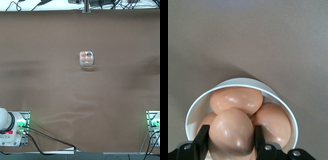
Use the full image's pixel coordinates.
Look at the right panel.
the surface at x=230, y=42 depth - 177 mm
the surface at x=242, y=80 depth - 177 mm
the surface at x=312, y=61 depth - 181 mm
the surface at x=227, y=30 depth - 172 mm
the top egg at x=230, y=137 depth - 139 mm
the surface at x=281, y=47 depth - 176 mm
